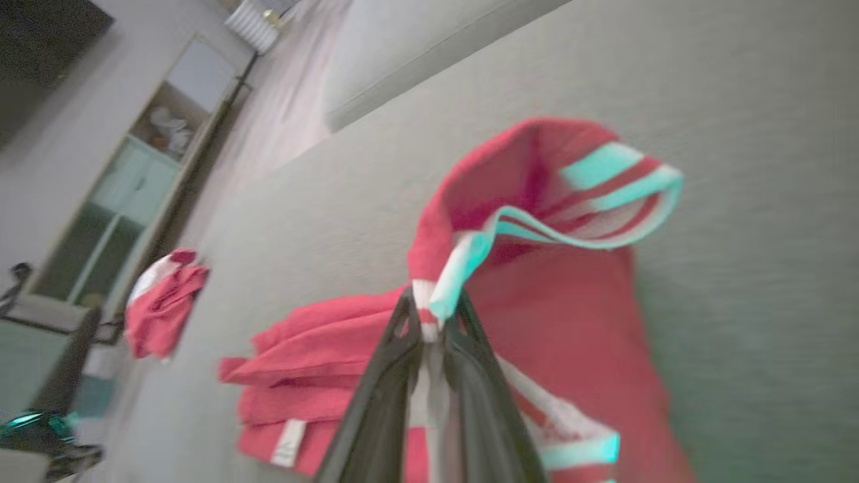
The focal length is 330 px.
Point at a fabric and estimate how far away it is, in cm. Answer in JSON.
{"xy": [168, 286], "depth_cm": 47.6}
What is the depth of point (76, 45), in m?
1.891
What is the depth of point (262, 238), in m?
0.431
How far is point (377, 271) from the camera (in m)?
0.271
